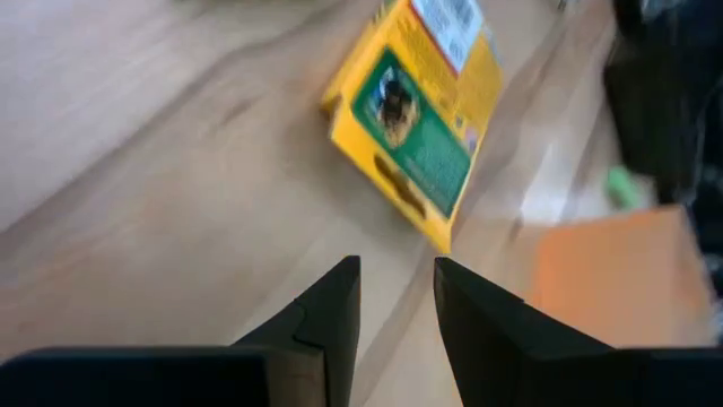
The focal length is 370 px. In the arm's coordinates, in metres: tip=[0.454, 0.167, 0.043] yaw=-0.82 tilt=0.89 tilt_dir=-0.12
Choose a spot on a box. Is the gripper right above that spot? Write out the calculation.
Box: pixel (418, 114)
Spot straight below the gripper: (349, 271)
Gap right in the image ≈ 0.019 m
Gap up in the image ≈ 0.057 m
Image right, in the arm's axes = (cos(yaw), sin(yaw)) = (cos(-0.82), sin(-0.82)) = (0.682, -0.731)
Image up, in the arm's axes = (-sin(yaw), cos(yaw)) = (0.731, 0.682)
Move = gap right * image right + gap up * image up = 0.019 * (0.682, -0.731) + 0.057 * (0.731, 0.682) = (0.055, 0.025) m
Target = tip + move = (0.454, 0.167) + (0.055, 0.025) = (0.509, 0.192) m
Distance to move = sqrt(0.055^2 + 0.025^2) = 0.060 m
Lined up (within 0.02 m)? 0.060 >= 0.02, so no
